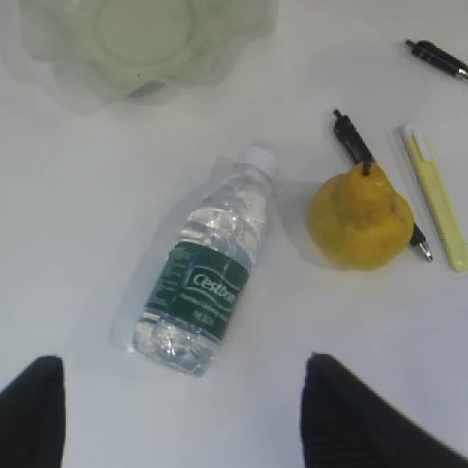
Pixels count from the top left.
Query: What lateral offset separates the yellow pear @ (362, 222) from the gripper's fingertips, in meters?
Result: Right by 0.125 meters
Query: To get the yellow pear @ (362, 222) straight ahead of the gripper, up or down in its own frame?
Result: Down
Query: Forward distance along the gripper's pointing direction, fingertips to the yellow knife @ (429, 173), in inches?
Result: Roughly 13.1 inches
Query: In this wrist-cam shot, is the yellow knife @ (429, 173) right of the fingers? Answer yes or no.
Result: Yes
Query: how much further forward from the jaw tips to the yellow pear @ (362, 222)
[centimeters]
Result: Roughly 25.7 centimeters
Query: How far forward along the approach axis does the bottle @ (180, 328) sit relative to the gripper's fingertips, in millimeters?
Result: Roughly 221 millimeters
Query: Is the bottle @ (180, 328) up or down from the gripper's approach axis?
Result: Down
